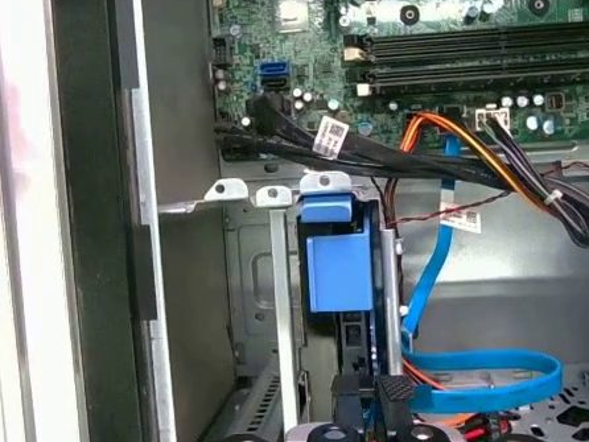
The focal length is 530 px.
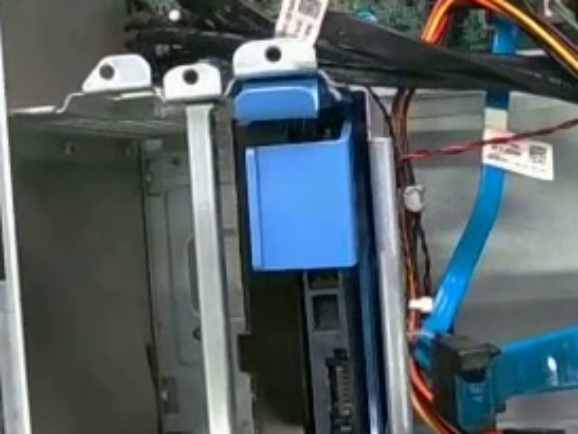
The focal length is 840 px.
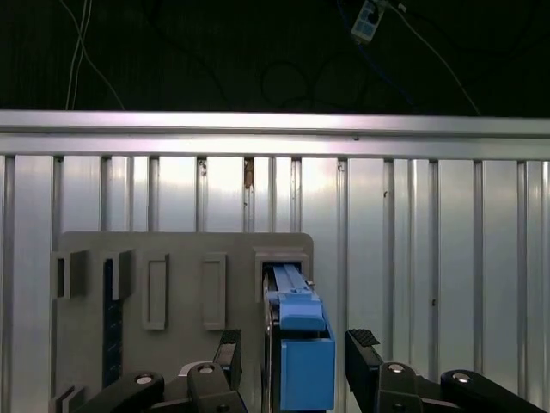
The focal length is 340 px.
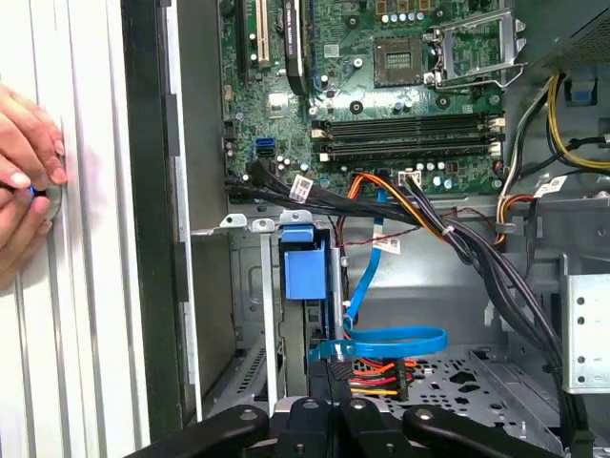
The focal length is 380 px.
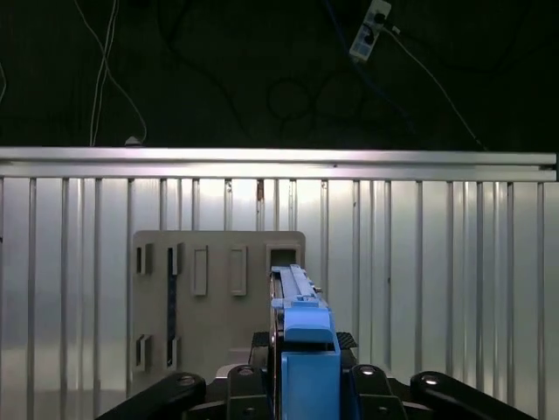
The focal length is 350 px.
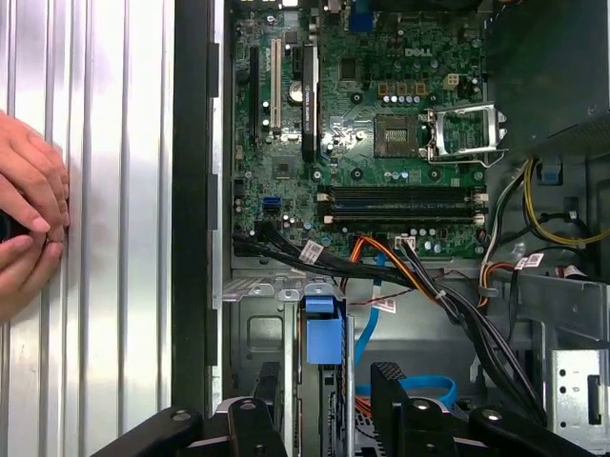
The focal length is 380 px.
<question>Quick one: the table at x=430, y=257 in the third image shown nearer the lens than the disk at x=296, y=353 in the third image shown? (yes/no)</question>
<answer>No.</answer>
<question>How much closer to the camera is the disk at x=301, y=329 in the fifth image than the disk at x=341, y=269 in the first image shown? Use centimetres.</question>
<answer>5.4 cm.</answer>
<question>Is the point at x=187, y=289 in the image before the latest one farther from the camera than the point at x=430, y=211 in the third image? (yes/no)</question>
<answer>Yes.</answer>
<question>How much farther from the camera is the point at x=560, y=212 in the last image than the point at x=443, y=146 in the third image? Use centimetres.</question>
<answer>8.2 cm.</answer>
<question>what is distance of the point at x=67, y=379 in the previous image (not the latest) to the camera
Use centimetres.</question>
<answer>42.1 cm.</answer>
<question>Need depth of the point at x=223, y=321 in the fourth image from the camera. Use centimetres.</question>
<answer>32.6 cm.</answer>
